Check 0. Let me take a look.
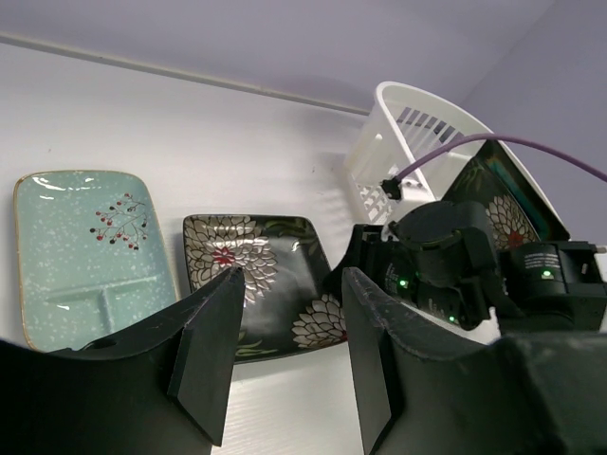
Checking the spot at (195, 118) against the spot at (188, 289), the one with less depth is the spot at (188, 289).
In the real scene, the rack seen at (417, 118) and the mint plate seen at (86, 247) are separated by 58 centimeters, point to point.
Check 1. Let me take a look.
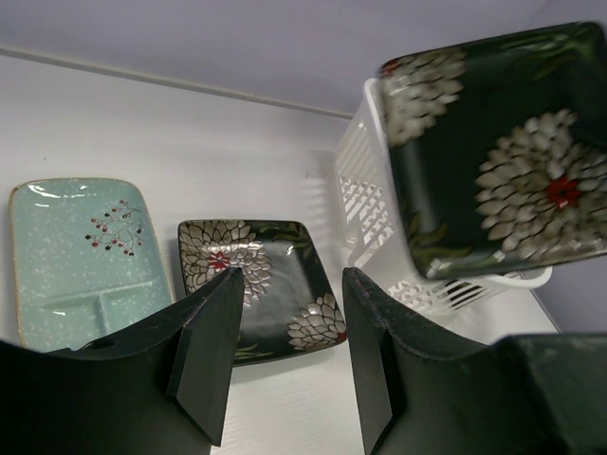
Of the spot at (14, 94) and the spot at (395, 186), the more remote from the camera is the spot at (14, 94).
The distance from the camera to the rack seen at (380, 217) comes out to 67 centimeters.
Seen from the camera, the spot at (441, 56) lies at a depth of 30 centimeters.
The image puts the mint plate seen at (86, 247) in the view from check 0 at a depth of 39 centimeters.
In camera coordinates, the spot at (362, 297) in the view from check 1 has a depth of 11 centimeters.
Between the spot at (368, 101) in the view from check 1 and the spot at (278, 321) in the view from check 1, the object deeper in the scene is the spot at (368, 101) in the view from check 1.
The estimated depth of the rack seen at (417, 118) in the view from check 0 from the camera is 69 centimeters.
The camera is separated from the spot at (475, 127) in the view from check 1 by 31 centimeters.
